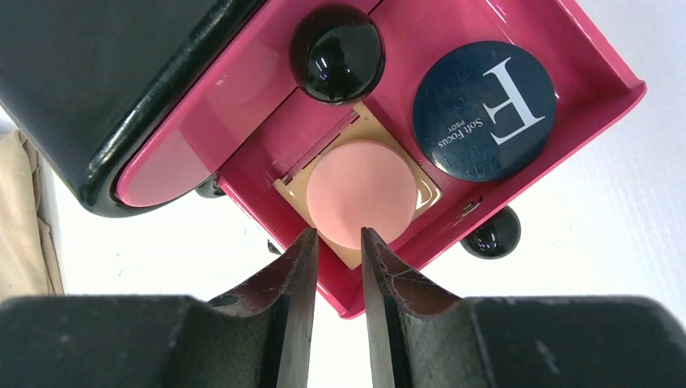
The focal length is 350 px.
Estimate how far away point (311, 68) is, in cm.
10.2
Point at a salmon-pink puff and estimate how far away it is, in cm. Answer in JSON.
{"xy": [362, 190], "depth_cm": 17.6}
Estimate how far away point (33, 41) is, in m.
0.100
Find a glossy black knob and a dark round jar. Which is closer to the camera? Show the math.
Glossy black knob: at (336, 54), depth ≈ 10.1 cm
Dark round jar: at (483, 111), depth ≈ 16.1 cm
Comparison: 10.1 < 16.1
Closer to the camera: glossy black knob
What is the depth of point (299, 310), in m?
0.087
